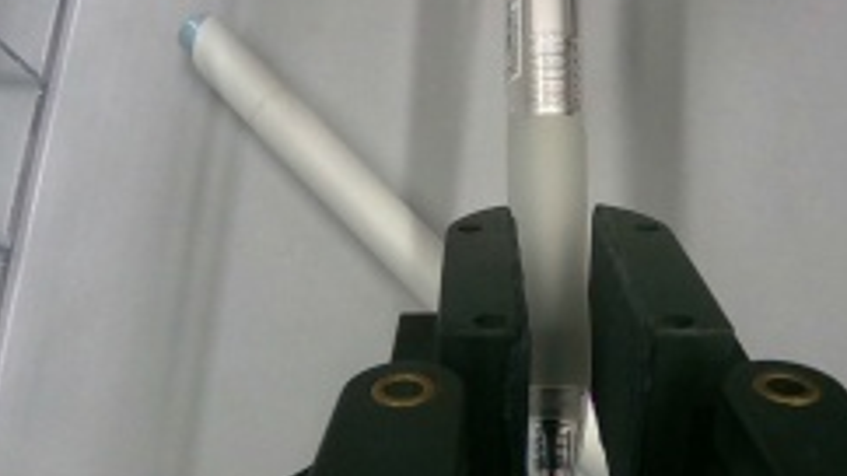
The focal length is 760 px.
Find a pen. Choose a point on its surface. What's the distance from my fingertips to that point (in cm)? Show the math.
Where the fingertips would meet: at (568, 322), depth ≈ 11.2 cm
Pen: at (544, 71), depth ≈ 10.1 cm
Forward = object depth - fingertip depth = 10.1 - 11.2 = -1.1 cm
Right of the fingertips ≈ -0.4 cm
Down from the fingertips ≈ -3.3 cm
Distance = √(forward² + right² + down²) = √((-1.1)² + (-0.4)² + (-3.3)²) = 3.5 cm
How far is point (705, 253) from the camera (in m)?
0.177
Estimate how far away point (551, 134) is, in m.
0.099
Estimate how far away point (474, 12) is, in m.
0.188
